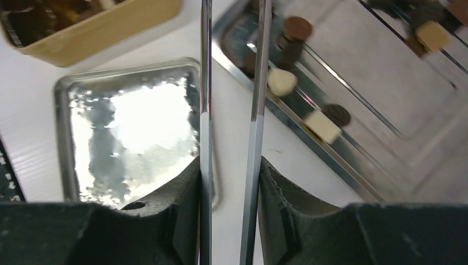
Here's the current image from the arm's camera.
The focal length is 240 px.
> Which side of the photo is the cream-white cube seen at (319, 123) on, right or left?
right
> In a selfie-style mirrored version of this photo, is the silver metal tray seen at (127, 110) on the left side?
no
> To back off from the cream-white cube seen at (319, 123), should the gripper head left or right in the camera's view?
left
